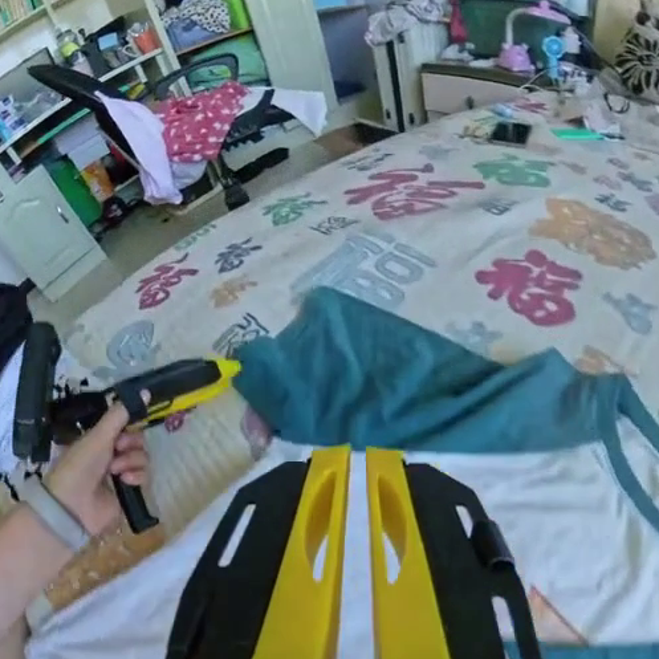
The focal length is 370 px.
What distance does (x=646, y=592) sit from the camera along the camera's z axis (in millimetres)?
151

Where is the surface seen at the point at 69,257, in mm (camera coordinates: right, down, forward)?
(-1312, -462, 1718)

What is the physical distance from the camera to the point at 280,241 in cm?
54.8

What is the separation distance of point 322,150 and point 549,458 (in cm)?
200.7

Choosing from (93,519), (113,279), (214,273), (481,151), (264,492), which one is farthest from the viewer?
(113,279)

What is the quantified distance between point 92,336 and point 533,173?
0.76 metres

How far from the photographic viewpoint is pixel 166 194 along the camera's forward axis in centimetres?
91.8

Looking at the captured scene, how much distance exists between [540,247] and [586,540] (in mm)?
355

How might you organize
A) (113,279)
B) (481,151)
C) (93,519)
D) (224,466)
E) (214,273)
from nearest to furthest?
(93,519) < (224,466) < (214,273) < (481,151) < (113,279)

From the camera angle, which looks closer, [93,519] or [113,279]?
[93,519]

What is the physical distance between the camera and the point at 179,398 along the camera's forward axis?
289mm

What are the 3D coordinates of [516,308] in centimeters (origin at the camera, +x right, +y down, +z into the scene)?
(18.9, -3.1, 36.3)

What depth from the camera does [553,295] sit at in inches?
14.49

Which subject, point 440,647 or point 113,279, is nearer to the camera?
point 440,647

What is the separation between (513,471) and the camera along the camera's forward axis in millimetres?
243

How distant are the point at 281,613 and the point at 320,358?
0.31 m

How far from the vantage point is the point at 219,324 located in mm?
446

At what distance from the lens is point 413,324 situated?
0.36m

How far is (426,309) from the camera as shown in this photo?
0.39m

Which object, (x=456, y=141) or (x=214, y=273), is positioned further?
(x=456, y=141)

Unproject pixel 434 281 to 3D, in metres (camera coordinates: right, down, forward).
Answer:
(0.114, -0.057, 0.413)

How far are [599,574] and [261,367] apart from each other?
1.115ft

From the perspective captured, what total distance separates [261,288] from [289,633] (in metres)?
0.44
